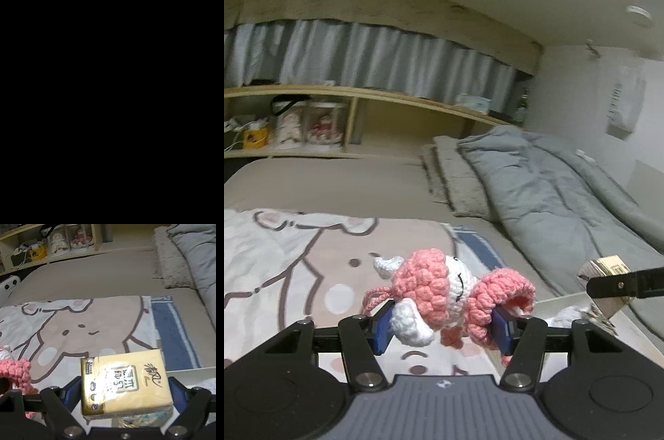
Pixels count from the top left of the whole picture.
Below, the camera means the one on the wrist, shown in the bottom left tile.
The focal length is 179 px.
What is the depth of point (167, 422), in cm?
28.7
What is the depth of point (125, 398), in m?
0.12
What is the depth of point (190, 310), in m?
0.57
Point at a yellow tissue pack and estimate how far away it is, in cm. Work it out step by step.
Location: (124, 382)
Endpoints: (81, 391), (167, 379)
Apparent span = sqrt((167 - 81)^2 + (391 - 379)^2) = 87 px
Real span: about 6.2 cm
Depth = focal length * real span / apparent span = 179 * 6.2 / 87 = 12.8 cm
